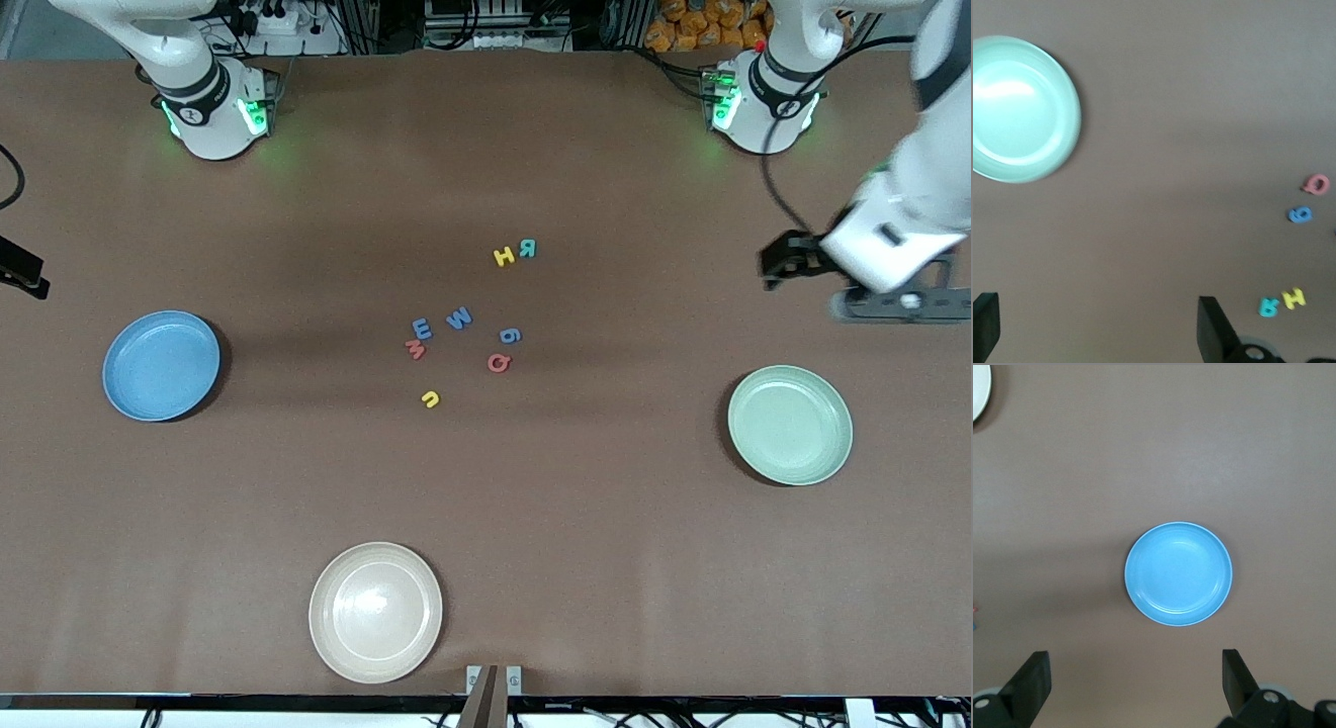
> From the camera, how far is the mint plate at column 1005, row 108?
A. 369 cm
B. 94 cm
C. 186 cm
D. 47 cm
D. 47 cm
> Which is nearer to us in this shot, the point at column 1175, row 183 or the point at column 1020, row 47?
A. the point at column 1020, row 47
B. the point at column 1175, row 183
A. the point at column 1020, row 47
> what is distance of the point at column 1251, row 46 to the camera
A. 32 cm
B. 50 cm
B. 50 cm
